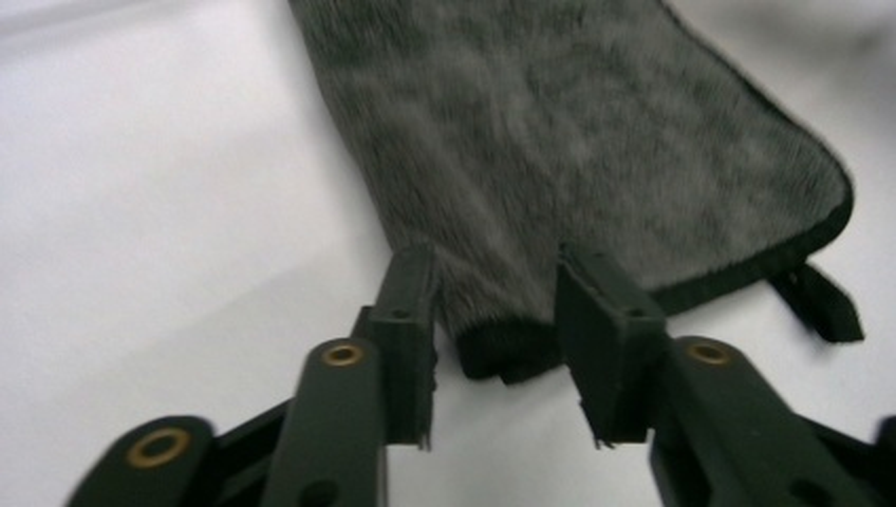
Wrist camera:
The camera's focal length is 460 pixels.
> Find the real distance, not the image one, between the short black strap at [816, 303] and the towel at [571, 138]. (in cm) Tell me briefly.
Going straight from the short black strap at [816, 303] to the towel at [571, 138] covers 9.8 cm.
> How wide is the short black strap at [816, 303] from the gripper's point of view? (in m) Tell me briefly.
To grasp the short black strap at [816, 303], the gripper must open about 0.017 m.
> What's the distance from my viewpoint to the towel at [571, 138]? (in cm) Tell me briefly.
From where the picture was taken, the towel at [571, 138] is about 16.2 cm away.
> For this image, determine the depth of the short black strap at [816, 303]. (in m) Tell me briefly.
Measured from the camera, the short black strap at [816, 303] is 0.151 m away.
